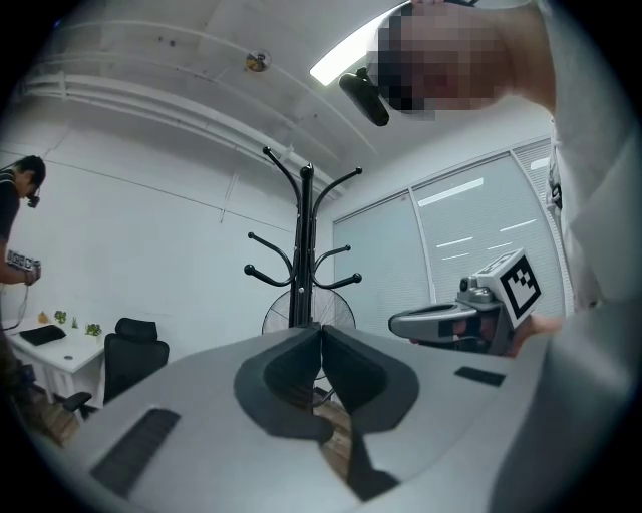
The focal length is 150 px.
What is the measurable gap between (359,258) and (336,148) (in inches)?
72.13

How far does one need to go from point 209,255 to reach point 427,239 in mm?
1983

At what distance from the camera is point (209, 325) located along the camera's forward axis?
1.088m

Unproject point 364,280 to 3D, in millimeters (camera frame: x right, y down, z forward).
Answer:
(469, 266, 1545)

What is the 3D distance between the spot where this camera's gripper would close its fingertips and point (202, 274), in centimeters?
149.3

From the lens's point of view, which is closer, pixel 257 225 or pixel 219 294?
pixel 219 294

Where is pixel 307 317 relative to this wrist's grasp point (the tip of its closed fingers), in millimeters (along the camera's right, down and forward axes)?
(-37, 91, 224)

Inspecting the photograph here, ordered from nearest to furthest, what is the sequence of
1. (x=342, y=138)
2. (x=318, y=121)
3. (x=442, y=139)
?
(x=442, y=139), (x=318, y=121), (x=342, y=138)

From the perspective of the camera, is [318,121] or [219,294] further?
[318,121]

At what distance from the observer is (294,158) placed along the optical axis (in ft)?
4.742

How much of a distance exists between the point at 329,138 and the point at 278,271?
2.108 meters

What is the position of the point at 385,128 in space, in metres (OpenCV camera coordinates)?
(0.935, -1.804, 1.686)

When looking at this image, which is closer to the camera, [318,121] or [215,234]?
[215,234]

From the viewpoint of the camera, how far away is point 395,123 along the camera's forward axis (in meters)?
1.549

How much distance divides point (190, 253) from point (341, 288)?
5.208 feet

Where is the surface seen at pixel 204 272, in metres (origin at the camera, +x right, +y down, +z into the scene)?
(-1.043, 0.155, 1.167)

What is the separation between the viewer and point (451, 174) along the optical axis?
1066mm

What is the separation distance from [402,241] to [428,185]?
63.5cm

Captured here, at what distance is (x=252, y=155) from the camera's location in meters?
1.346

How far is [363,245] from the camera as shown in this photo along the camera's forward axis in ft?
5.407

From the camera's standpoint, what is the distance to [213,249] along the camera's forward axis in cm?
126.0

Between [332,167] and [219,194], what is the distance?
1792mm

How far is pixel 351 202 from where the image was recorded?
1906 millimetres

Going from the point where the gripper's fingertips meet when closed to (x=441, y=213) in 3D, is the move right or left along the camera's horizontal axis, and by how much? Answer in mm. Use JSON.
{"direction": "right", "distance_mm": 1076}

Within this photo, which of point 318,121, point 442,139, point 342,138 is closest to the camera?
point 442,139

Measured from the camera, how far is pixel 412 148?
1424mm

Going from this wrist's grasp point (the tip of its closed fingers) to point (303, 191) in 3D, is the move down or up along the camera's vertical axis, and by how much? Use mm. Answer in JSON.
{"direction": "up", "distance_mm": 159}
